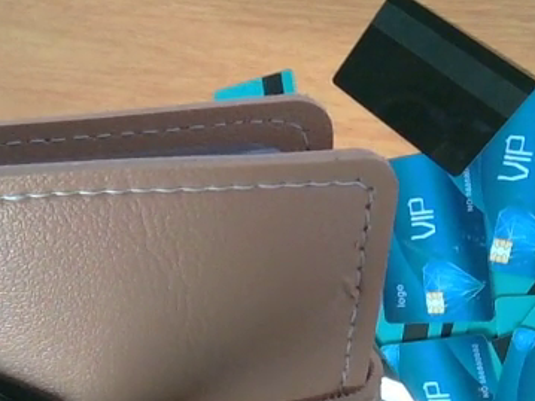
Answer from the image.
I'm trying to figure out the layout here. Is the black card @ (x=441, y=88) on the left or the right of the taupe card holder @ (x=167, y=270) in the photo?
Right.
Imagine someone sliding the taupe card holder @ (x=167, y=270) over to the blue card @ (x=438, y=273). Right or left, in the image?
Right.
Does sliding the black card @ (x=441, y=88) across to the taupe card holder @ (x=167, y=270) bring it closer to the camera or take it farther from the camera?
Closer.
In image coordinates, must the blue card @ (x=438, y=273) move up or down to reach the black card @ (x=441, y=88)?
Up.
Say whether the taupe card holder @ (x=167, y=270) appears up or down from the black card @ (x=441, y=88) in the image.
Down.
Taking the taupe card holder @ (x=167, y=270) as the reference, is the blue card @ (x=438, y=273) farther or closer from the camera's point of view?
Farther.
